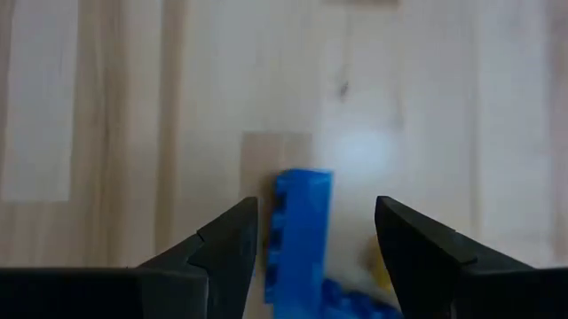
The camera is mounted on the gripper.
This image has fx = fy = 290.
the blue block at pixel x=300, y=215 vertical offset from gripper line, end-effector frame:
down by 0.4 inches
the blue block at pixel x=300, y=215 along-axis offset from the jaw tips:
0.4 inches
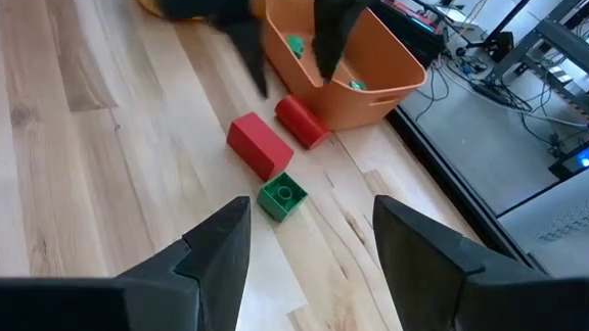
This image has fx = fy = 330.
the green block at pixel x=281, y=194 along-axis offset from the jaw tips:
6.9 inches
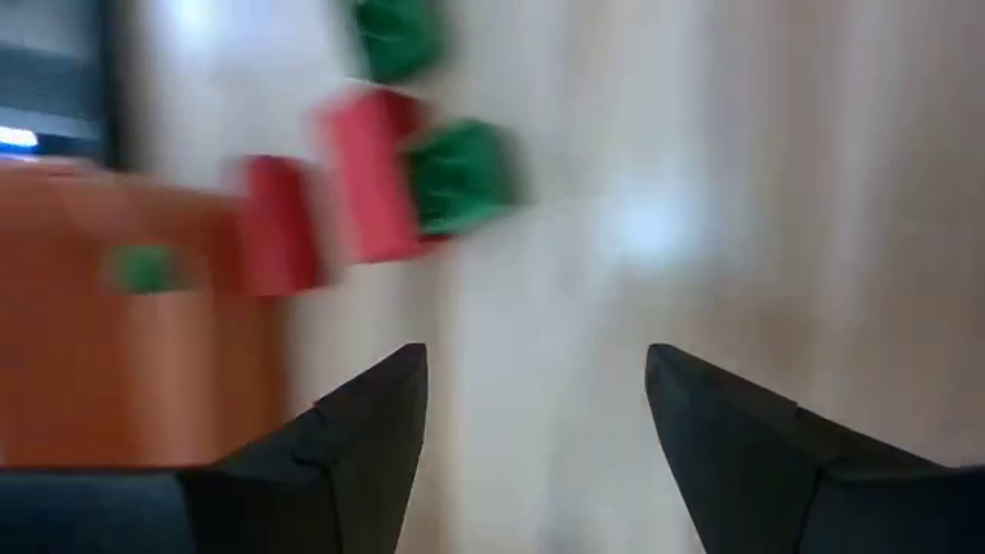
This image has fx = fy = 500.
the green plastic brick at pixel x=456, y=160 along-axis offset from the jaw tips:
3.4 inches
